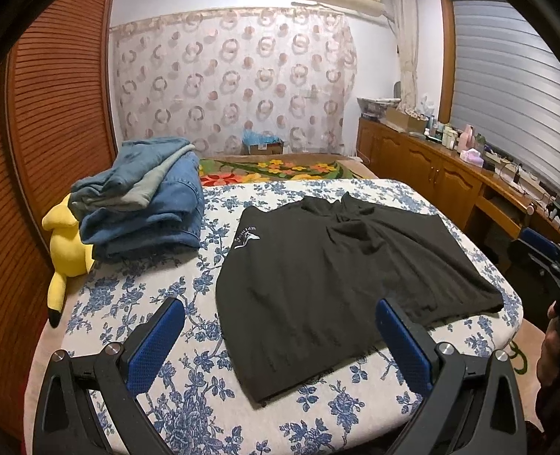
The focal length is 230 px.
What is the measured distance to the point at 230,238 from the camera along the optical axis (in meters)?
0.323

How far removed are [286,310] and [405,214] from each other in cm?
29.4

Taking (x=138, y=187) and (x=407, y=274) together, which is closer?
(x=138, y=187)

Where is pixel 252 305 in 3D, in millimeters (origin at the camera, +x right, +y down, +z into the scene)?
(-29, 80, 228)

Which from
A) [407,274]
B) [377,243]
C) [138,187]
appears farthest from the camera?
[377,243]

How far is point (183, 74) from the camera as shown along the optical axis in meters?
1.505

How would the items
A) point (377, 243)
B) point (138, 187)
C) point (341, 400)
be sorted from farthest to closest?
point (377, 243) → point (138, 187) → point (341, 400)

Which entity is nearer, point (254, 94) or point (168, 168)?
point (168, 168)

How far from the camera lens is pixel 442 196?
1215mm

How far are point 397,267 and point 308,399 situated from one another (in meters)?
0.198

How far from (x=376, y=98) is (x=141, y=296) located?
2.455m

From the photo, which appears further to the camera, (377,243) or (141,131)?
(141,131)

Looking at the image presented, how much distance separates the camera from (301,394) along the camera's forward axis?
0.504 feet

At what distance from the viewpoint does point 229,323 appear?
20.9 centimetres

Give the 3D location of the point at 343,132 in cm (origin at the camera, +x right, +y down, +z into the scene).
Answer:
(62.7, -94.0, 208.4)

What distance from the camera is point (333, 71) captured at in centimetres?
171.1

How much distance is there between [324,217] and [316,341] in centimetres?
20.9

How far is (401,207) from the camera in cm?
42.5

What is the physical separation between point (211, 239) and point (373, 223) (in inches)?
9.88

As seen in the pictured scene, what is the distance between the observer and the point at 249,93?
173.9 centimetres

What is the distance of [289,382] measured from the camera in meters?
0.156

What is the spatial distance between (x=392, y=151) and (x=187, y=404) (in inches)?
77.95

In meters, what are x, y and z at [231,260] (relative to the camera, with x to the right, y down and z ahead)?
(-0.060, 0.041, 0.276)
